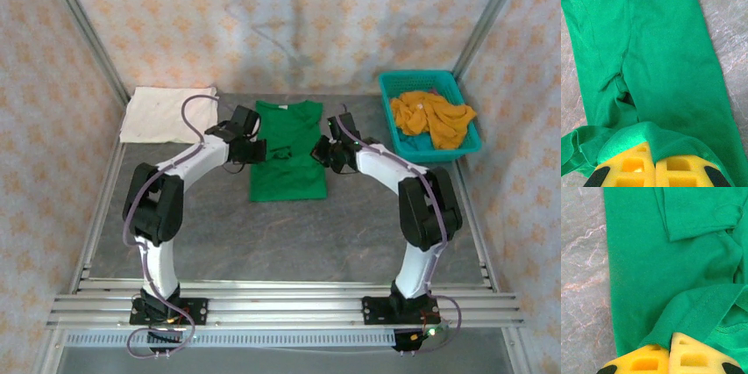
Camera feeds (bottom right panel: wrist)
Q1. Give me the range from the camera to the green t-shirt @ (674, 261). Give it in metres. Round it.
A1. 0.17

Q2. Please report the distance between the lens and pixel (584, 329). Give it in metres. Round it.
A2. 0.16

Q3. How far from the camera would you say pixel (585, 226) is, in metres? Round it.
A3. 0.16

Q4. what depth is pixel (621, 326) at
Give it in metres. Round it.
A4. 0.16

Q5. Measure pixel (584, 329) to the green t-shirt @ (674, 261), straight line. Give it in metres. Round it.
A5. 0.10

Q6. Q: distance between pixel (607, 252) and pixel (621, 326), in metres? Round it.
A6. 0.07

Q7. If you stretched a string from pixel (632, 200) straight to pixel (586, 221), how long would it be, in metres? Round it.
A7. 0.05

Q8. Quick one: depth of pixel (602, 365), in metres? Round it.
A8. 0.16

